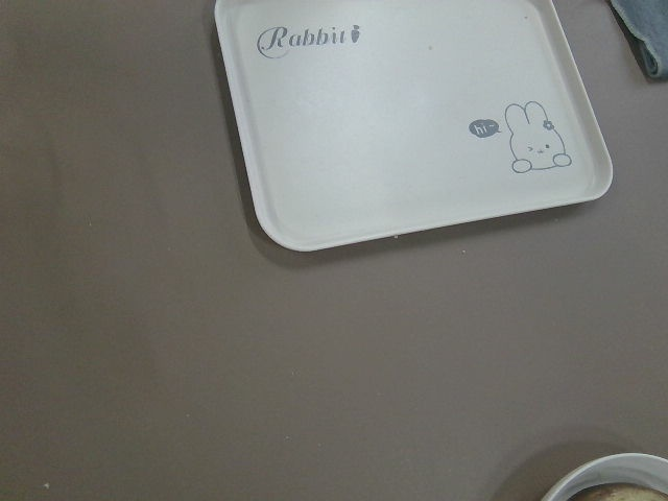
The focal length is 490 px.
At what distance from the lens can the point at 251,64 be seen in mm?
372

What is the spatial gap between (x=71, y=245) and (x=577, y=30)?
47.6 centimetres

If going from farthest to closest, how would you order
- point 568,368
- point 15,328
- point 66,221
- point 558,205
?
point 558,205 → point 568,368 → point 66,221 → point 15,328

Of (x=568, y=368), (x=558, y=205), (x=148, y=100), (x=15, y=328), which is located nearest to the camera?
(x=15, y=328)

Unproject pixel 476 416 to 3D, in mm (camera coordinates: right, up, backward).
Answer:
(101, -117, -346)

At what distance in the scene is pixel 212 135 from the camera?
352 millimetres

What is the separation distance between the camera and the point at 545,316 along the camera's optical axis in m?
0.379

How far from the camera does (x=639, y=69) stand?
46.8cm

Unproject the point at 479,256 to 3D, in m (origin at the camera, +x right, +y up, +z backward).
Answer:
(0.113, -0.002, -0.378)

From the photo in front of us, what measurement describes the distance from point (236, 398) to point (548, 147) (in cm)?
32.5

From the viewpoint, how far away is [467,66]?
419 mm

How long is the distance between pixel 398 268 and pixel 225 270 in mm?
125

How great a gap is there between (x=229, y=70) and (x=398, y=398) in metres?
0.267

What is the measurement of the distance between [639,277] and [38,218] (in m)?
0.460

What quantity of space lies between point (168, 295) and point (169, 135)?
0.115 m

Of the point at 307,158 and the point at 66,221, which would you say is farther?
the point at 307,158

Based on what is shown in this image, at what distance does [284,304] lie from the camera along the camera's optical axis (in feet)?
1.097

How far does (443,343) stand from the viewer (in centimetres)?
35.4

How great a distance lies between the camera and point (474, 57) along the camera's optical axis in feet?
1.388

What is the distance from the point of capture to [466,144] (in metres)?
0.399

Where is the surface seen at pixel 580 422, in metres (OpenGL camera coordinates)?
(0.185, -0.127, -0.364)

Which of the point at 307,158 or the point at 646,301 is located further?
the point at 646,301
